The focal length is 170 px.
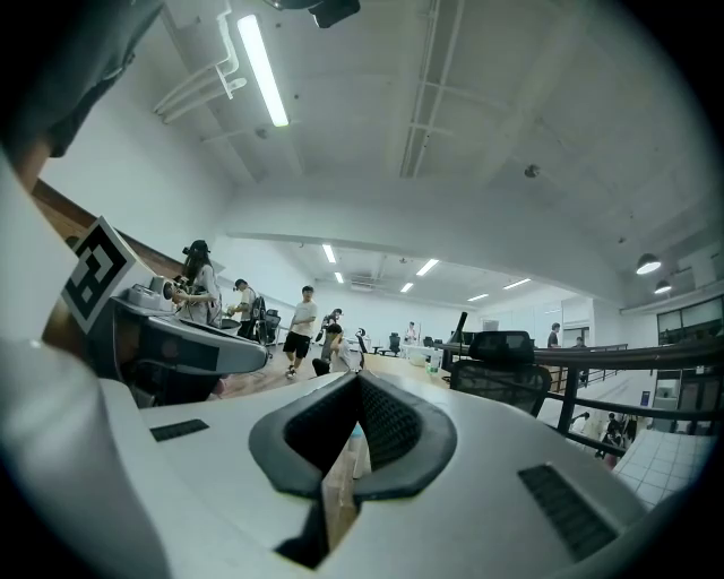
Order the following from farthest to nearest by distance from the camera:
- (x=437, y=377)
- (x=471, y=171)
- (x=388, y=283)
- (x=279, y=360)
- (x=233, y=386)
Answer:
(x=388, y=283), (x=279, y=360), (x=471, y=171), (x=233, y=386), (x=437, y=377)

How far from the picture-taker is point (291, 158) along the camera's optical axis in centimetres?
208.1

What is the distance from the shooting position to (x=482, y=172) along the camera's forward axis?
1.961 m

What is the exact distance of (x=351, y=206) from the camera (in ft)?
7.406

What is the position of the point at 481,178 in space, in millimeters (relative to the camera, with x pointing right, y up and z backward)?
(1906, 1681, -2053)

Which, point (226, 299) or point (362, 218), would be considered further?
point (226, 299)

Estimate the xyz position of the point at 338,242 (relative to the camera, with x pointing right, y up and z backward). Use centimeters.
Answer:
(-26.4, 59.1, -225.8)

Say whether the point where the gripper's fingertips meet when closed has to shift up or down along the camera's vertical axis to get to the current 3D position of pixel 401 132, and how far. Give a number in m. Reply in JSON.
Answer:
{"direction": "up", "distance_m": 1.999}

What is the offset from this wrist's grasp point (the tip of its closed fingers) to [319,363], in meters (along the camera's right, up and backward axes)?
(-0.554, -1.067, -2.219)

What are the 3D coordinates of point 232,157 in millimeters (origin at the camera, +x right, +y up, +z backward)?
(-1954, 2001, -1918)

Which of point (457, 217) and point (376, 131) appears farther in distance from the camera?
point (457, 217)

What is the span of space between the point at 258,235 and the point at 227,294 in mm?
1385

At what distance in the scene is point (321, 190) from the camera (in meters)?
2.327

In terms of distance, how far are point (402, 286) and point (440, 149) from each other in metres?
4.060

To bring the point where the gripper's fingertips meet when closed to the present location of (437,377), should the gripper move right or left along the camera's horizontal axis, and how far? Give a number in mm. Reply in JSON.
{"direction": "right", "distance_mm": 607}

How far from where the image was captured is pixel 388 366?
4.555 ft

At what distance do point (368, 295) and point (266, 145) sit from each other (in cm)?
479.8

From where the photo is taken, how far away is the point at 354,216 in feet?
7.305

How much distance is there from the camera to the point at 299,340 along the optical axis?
2.813 metres

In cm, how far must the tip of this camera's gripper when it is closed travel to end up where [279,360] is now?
422.6

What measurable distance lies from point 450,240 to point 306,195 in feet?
7.168

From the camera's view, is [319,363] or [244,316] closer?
[319,363]

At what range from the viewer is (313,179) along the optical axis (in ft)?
7.786

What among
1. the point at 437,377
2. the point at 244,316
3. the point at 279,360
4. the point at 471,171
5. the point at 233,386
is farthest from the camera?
the point at 279,360

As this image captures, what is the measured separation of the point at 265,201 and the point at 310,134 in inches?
47.94

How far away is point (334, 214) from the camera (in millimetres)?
2244

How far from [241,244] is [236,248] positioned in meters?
0.129
